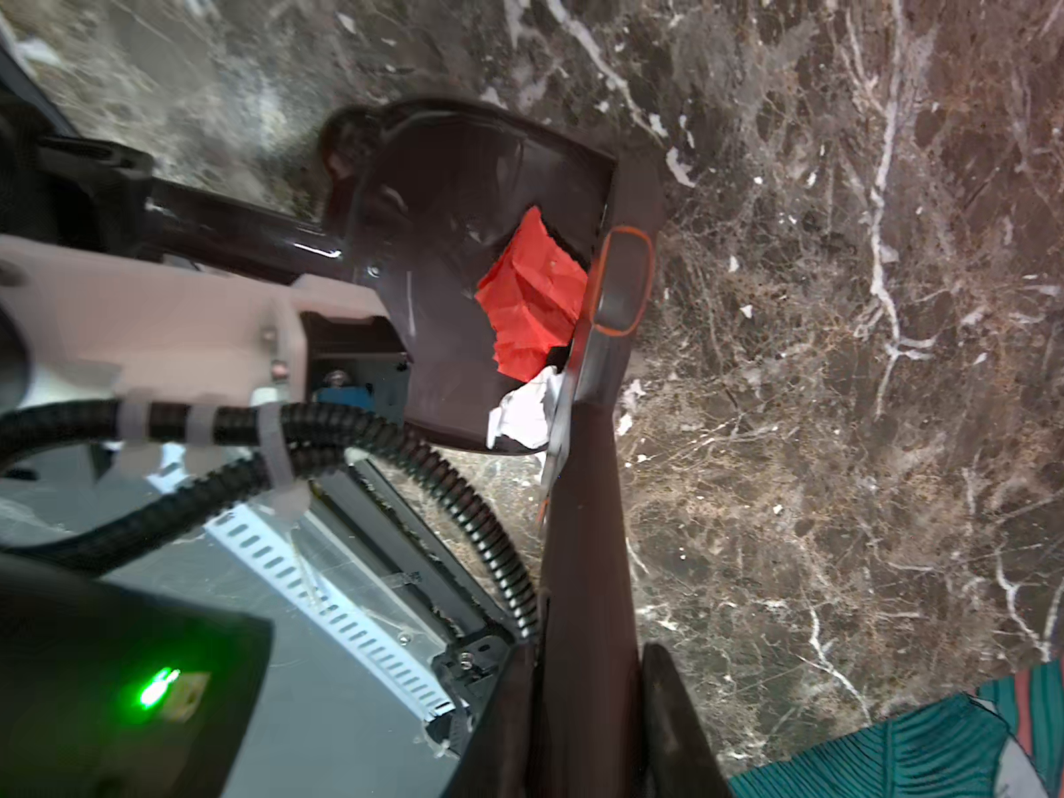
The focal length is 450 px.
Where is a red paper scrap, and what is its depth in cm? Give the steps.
Position in the image: (532, 286)
Edges: (494, 357), (564, 252)
Span in pixels = √((564 − 494)² + (357 − 252)²) = 126 px
Actual span ≈ 6.7 cm
Distance from the camera = focal length × actual span ÷ span in pixels = 450 × 6.7 ÷ 126 = 23.9 cm
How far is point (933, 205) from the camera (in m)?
0.248
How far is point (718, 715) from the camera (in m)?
0.446
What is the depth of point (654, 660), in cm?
8.2
